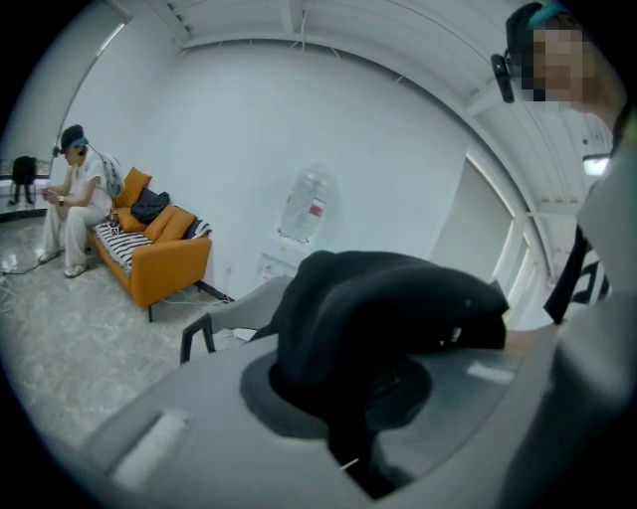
- How far is the spot at pixel (x=363, y=240) to the chair near (x=234, y=318)?
- Somewhere around 105.8cm.
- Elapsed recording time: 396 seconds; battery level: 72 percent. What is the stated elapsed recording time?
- The stated elapsed recording time is 396 seconds.
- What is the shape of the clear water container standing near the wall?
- The container is roughly cylindrical.
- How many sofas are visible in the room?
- There is one sofa visible in the room.
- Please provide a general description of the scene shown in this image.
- The image shows a wide-angle view of a room with pale walls and a grey floor, where a person in light clothing is seated on an orange sofa. A dark item of fabric rests in the foreground near a grey surface. Another person, whose face is pixelated, is partly visible at the upper right.
- The spot at pixel (x=445, y=236) from the spot at pixel (x=438, y=257), distance?
- About 23.3cm, straight-line.
